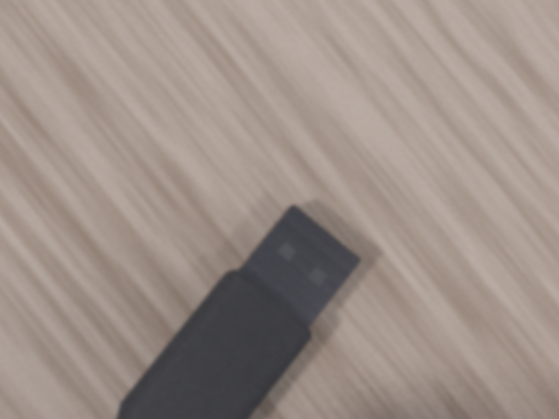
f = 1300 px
Depth to the spot at pixel (440,316), please. Answer: About 18.3cm.
How far does the spot at pixel (256,154) lie from the point of view of this shot? Answer: About 18.1cm.
Depth reading at the plug at (229,355)? Answer: About 16.8cm.
